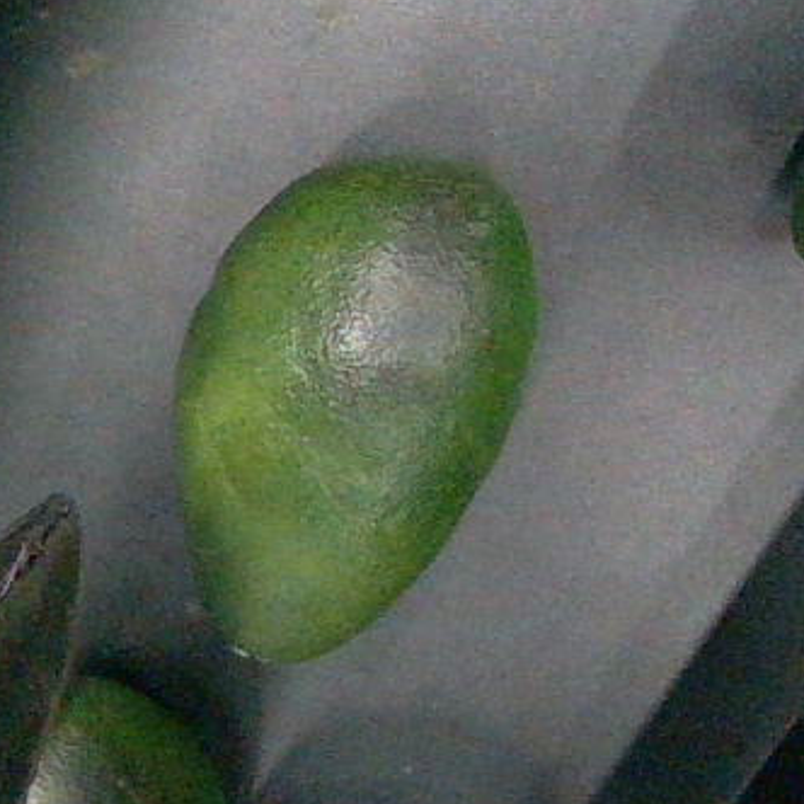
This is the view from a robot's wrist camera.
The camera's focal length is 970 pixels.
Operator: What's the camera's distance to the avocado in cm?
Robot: 14.0 cm.
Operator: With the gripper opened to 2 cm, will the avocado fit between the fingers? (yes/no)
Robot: No.
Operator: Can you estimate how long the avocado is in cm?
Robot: 8.9 cm.
